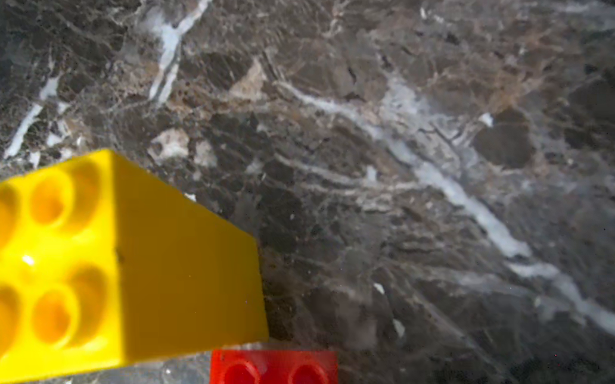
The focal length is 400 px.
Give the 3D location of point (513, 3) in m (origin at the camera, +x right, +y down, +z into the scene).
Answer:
(0.063, -0.053, 0.140)

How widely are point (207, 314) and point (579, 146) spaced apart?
4.43 inches

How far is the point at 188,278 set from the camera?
8.0 centimetres

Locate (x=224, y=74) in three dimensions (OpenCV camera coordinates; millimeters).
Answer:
(-32, -40, 153)

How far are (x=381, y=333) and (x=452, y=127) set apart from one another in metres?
0.063

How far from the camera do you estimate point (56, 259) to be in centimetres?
6.0

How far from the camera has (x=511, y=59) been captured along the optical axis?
0.135 m

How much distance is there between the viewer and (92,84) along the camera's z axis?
16.4cm

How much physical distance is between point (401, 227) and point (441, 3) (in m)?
0.071

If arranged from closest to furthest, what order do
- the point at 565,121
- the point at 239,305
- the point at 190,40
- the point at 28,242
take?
1. the point at 28,242
2. the point at 239,305
3. the point at 565,121
4. the point at 190,40

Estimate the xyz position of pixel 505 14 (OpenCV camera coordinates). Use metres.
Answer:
(0.060, -0.050, 0.139)

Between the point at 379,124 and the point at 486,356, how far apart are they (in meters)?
0.072

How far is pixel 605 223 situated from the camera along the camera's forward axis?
0.118 m

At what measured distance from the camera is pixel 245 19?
157 millimetres

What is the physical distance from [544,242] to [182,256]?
10.0cm

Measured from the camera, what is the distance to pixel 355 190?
0.435 ft

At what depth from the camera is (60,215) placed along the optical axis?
0.201ft

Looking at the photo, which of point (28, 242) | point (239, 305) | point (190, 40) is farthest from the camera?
point (190, 40)

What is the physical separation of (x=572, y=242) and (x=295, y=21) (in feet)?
0.362

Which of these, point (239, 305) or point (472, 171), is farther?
point (472, 171)

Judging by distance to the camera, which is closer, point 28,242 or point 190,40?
point 28,242

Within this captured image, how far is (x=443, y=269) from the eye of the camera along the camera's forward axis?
0.400 ft

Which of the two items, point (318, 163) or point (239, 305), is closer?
point (239, 305)
